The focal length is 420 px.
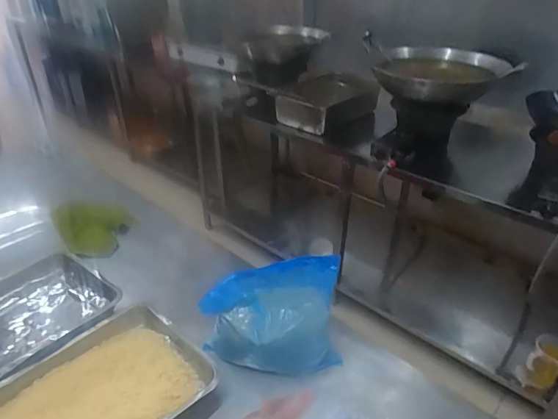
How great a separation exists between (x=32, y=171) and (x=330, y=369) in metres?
1.369

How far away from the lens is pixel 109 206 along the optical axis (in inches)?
50.32

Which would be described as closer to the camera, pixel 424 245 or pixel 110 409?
pixel 110 409

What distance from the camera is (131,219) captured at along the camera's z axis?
1.217 meters

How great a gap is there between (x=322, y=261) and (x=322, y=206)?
1384 mm

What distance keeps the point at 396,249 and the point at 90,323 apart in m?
1.892

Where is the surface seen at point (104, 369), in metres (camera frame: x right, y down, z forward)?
(-0.325, 0.298, 0.774)

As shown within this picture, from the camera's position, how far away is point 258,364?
81.1 centimetres

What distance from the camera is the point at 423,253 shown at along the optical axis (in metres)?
2.344

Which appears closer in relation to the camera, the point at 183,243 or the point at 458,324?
the point at 183,243

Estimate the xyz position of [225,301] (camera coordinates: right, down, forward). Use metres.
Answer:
(-0.101, 0.173, 0.785)

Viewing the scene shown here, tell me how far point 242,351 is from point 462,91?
4.297 feet

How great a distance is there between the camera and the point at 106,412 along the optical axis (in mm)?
717

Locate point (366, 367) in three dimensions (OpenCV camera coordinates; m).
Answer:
(0.173, 0.314, 0.826)

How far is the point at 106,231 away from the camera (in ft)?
3.953

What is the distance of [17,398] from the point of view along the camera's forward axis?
733 mm

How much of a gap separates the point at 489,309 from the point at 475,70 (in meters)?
1.184

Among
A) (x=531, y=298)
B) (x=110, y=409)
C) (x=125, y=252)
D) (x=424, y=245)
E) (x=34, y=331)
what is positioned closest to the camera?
(x=110, y=409)

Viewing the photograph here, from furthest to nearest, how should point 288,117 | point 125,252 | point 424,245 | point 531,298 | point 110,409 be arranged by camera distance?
point 424,245 > point 531,298 > point 288,117 > point 125,252 > point 110,409

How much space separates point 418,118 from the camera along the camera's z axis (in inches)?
64.87

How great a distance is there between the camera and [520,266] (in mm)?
2090

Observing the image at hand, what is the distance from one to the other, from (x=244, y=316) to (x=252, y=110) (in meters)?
1.458

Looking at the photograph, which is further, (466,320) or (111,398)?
(466,320)
